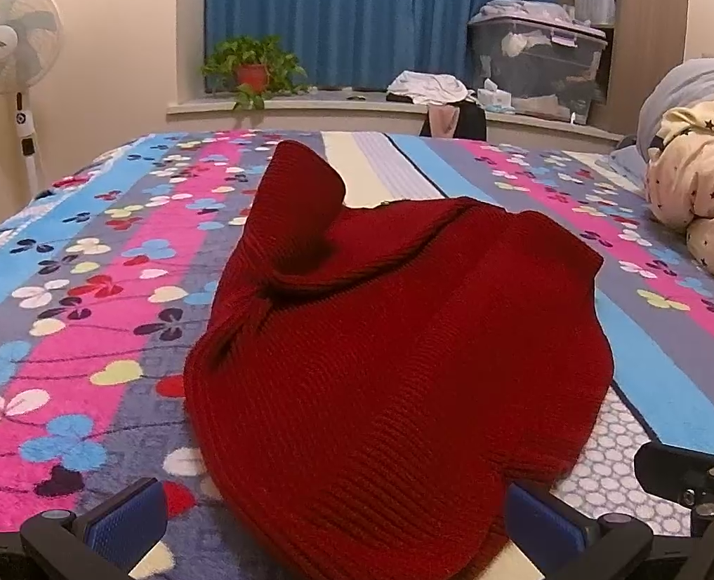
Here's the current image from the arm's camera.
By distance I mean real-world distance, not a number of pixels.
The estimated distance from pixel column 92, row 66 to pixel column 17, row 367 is 1874 mm.
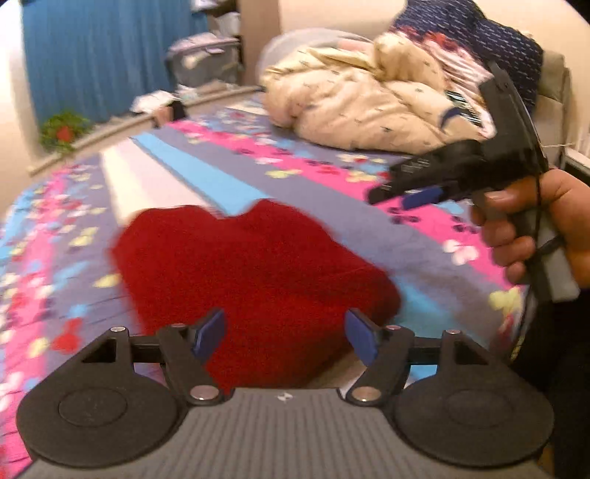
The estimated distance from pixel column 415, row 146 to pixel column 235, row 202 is 530 mm.
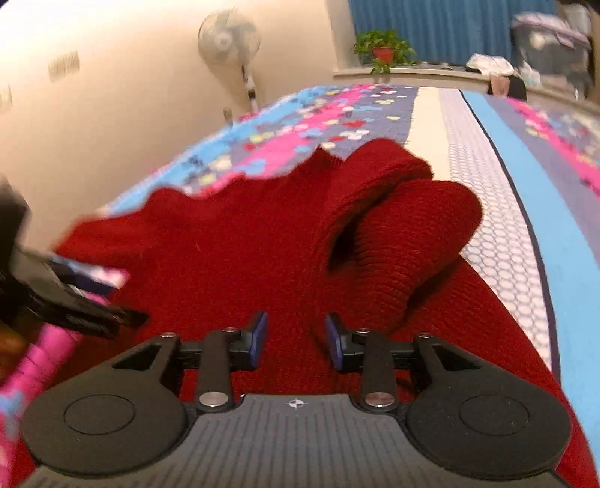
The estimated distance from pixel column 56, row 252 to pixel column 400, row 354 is 613 mm.
